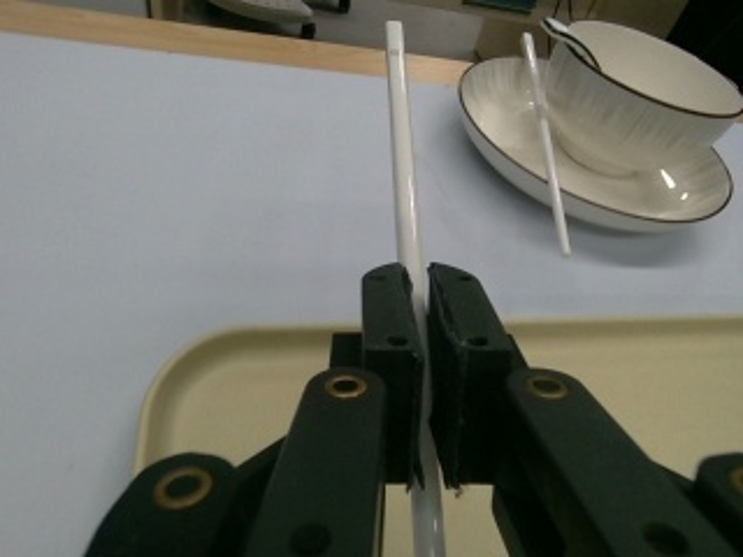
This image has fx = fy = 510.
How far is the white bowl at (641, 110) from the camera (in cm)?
28.7
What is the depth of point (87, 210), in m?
0.228
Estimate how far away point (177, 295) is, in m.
0.206
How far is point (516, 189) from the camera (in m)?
0.309
